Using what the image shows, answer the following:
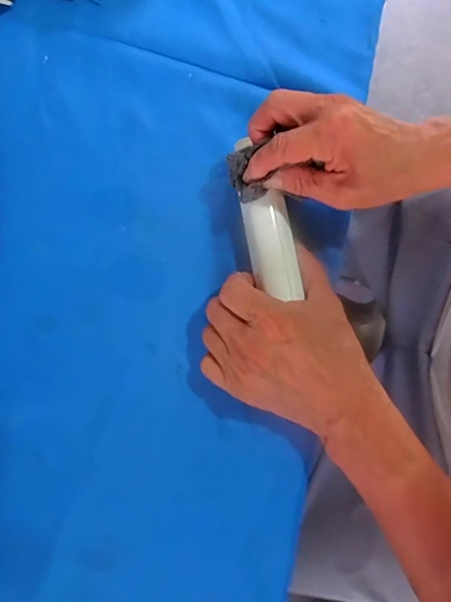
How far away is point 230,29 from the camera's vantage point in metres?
0.354

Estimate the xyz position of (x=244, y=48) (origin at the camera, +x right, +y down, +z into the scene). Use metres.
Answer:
(0.016, -0.226, 0.352)

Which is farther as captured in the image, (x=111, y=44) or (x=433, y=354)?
(x=433, y=354)

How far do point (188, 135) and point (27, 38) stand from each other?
0.172 meters

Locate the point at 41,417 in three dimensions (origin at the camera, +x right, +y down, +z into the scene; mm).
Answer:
(-133, 78, 352)

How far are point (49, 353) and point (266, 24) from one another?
0.331 meters

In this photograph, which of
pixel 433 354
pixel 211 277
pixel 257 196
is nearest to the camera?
pixel 257 196

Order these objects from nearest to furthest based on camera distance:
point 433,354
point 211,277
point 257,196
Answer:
point 257,196 < point 211,277 < point 433,354

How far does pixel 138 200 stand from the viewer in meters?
0.355

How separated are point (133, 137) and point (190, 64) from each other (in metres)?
0.082

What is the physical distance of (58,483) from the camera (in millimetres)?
349

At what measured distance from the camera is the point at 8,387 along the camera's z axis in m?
0.353

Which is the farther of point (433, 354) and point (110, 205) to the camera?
point (433, 354)

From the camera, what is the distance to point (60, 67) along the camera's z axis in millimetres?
361

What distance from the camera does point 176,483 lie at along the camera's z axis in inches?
13.82

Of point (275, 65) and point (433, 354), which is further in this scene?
point (433, 354)

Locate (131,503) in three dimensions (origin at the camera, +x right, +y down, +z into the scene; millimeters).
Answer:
(-65, 133, 346)

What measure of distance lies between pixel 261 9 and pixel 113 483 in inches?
15.79

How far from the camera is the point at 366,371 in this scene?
306 mm

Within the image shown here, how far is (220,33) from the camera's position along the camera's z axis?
0.354 meters

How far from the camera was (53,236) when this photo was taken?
0.357m

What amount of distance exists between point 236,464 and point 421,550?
127mm

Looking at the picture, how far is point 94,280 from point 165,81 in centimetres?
18.0
